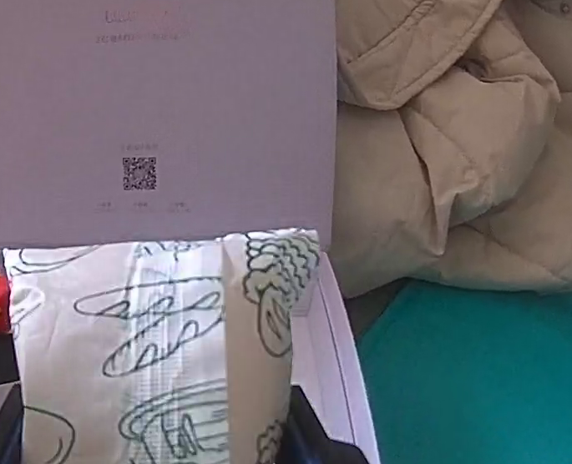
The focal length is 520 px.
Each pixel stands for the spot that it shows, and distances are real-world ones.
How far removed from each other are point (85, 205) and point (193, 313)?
20.6cm

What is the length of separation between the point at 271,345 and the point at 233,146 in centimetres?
19.7

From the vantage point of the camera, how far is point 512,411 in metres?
0.301

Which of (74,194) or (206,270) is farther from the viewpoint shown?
(74,194)

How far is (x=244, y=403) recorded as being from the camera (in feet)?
0.318

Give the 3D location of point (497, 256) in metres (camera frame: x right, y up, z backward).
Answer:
(0.160, -0.016, -0.363)

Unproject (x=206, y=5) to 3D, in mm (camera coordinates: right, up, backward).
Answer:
(-38, 127, -266)

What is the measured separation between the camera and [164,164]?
28.2 centimetres

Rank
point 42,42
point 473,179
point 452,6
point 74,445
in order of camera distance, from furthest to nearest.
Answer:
1. point 452,6
2. point 473,179
3. point 42,42
4. point 74,445

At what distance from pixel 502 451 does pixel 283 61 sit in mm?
263

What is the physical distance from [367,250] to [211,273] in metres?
0.233

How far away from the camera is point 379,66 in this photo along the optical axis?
0.330 metres

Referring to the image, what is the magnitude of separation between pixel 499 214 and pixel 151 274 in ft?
1.054

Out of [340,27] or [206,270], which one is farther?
[340,27]

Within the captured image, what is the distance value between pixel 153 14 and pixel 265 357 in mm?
226

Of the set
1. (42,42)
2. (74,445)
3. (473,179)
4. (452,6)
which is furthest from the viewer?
(452,6)

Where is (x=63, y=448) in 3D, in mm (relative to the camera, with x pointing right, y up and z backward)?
(-42, -43, -87)

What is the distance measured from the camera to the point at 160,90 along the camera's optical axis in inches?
10.69

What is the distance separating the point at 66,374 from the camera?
0.093 metres

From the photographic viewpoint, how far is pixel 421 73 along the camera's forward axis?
1.115 feet

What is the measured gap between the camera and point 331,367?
0.915 ft

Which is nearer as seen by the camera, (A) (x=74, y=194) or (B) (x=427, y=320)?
(A) (x=74, y=194)

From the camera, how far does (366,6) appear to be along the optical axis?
0.332 metres
